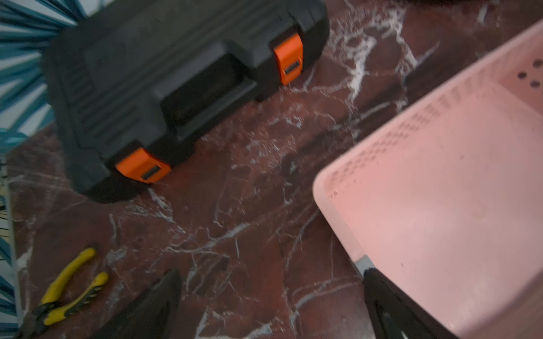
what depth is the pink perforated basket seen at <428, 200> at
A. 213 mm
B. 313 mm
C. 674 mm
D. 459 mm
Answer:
A.
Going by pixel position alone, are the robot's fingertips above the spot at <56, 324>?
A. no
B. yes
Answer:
B.
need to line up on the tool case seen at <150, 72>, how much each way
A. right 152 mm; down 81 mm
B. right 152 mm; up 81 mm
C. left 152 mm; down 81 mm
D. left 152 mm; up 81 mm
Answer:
D.
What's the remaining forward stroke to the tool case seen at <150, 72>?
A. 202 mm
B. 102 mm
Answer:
A.
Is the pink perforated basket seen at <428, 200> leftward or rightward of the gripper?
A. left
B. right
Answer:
B.
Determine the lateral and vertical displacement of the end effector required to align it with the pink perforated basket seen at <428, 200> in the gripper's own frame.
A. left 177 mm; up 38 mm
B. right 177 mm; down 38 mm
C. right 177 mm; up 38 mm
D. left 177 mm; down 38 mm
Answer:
B.
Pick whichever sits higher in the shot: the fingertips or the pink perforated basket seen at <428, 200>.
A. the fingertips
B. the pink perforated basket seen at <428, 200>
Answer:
B.
